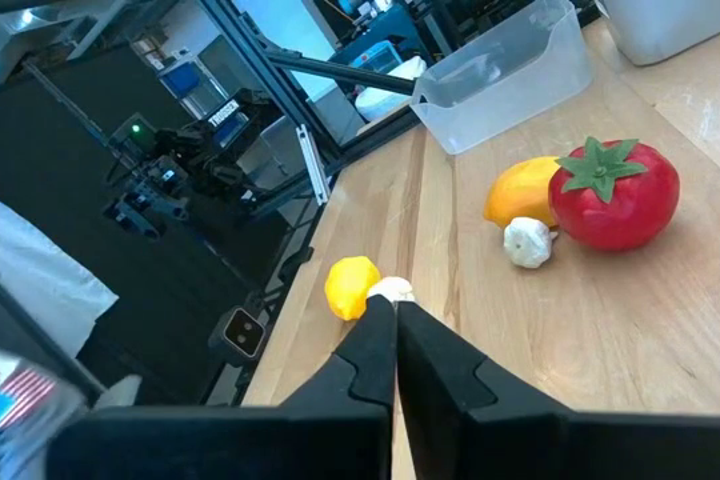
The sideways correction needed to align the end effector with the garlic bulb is 10.6 centimetres right.
